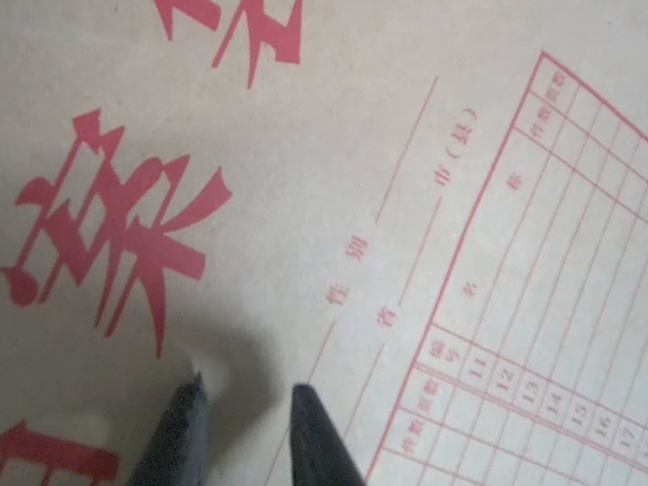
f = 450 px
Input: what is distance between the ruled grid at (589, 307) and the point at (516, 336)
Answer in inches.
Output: About 1 inch, straight-line.
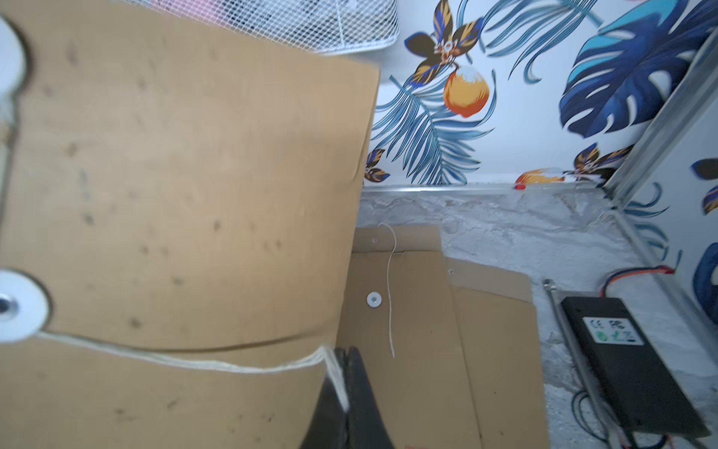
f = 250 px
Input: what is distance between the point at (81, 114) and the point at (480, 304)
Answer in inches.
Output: About 18 inches, straight-line.
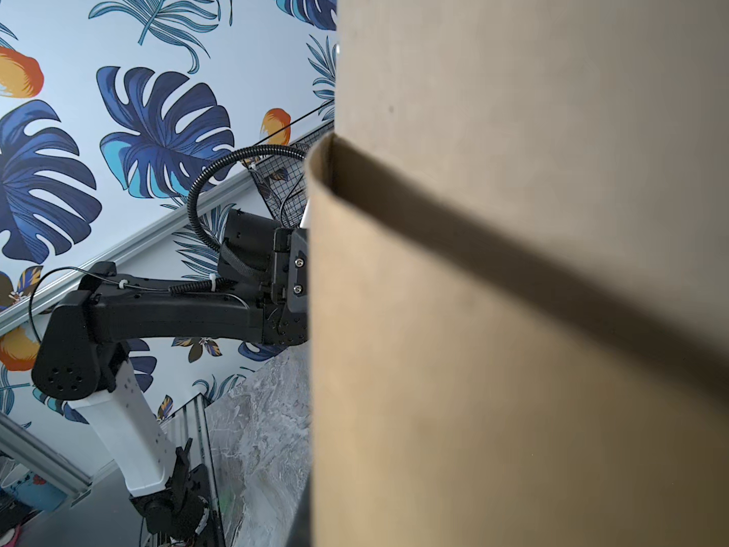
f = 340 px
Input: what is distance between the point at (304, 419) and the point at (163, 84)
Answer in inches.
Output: About 26 inches, straight-line.
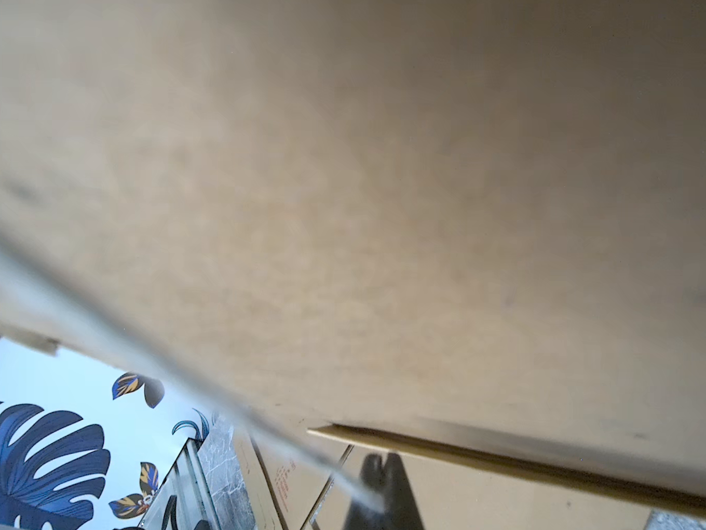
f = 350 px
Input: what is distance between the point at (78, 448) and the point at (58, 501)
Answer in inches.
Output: About 3 inches, straight-line.
